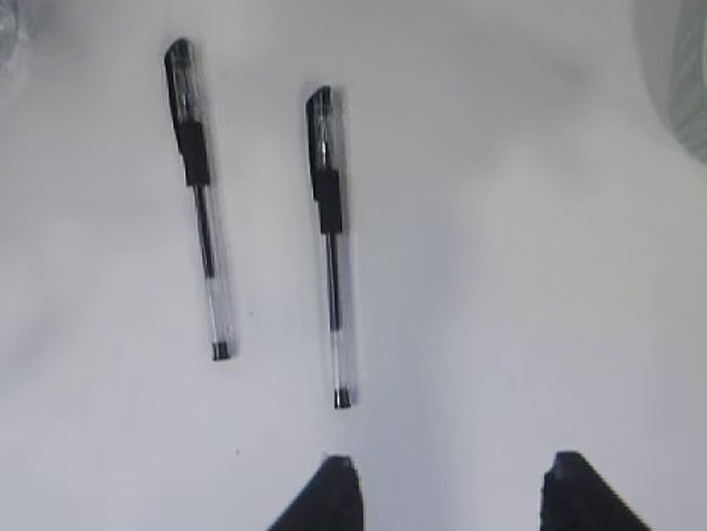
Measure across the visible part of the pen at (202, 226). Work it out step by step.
Real size ≈ 14.7 cm
Opposite edges: (177, 40), (221, 360)
Size in the image = √((221 − 177)² + (360 − 40)²) = 323 px
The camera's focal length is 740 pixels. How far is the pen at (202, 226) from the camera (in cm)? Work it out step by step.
Distance from the camera = focal length × real size ÷ size in the image = 740 × 14.7 ÷ 323 = 33.7 cm
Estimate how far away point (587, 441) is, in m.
0.347
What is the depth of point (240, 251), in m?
0.351
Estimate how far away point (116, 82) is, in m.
0.352
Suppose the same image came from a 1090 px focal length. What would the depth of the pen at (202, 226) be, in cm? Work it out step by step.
Distance from the camera = focal length × real size ÷ size in the image = 1090 × 14.7 ÷ 323 = 49.6 cm
